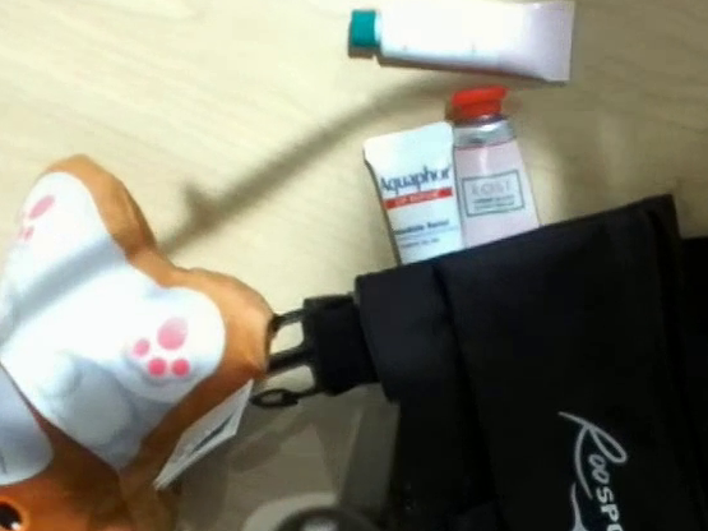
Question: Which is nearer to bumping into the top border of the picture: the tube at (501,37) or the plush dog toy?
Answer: the tube

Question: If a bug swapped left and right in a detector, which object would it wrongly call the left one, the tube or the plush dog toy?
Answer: the tube

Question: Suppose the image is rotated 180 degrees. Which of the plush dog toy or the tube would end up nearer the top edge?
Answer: the plush dog toy

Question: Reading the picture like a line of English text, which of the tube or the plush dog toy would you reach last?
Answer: the tube

